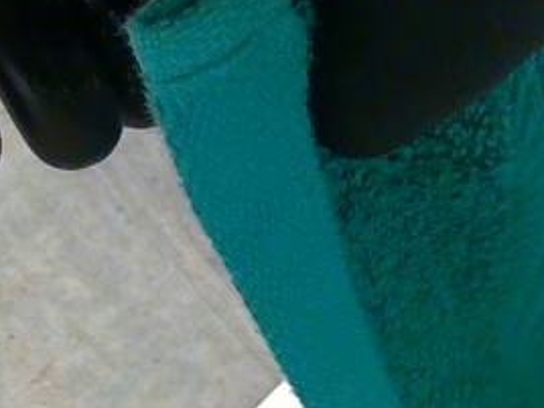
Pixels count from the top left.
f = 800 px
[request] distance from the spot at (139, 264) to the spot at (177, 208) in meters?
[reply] 0.060
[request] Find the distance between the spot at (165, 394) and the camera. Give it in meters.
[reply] 0.661
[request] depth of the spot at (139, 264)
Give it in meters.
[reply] 0.666
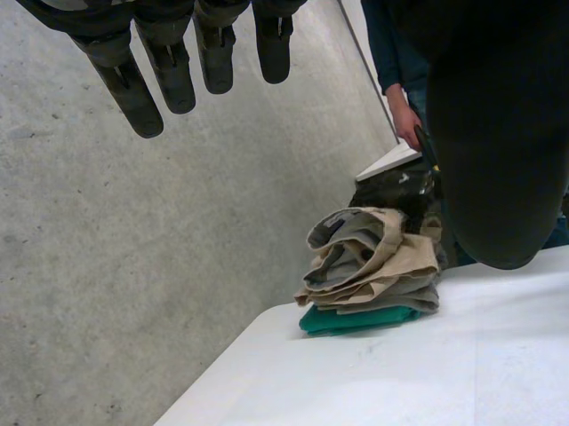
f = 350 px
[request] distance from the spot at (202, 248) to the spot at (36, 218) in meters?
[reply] 0.353
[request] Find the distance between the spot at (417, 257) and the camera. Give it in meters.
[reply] 0.558
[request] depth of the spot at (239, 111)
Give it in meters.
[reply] 1.143
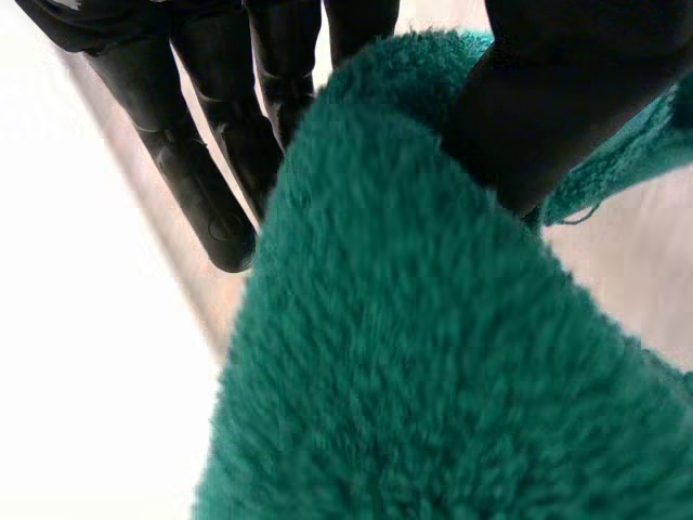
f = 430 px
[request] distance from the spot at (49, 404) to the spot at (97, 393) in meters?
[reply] 0.090
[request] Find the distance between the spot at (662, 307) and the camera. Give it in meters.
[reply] 0.543
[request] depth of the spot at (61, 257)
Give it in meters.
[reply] 0.726
